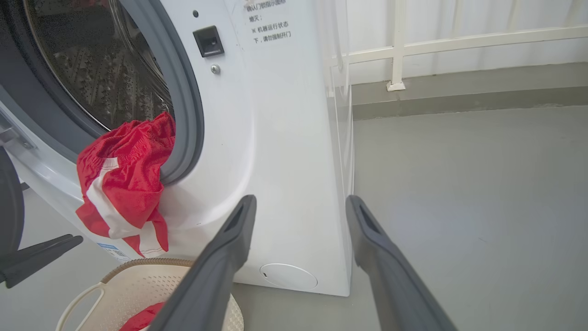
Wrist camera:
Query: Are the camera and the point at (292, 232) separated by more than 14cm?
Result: yes
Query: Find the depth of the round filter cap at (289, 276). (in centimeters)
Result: 38.6
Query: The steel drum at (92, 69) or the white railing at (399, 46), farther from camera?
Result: white railing
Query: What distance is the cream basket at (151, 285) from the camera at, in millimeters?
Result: 451
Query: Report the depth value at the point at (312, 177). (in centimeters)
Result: 22.6
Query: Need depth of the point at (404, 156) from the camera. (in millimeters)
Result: 677
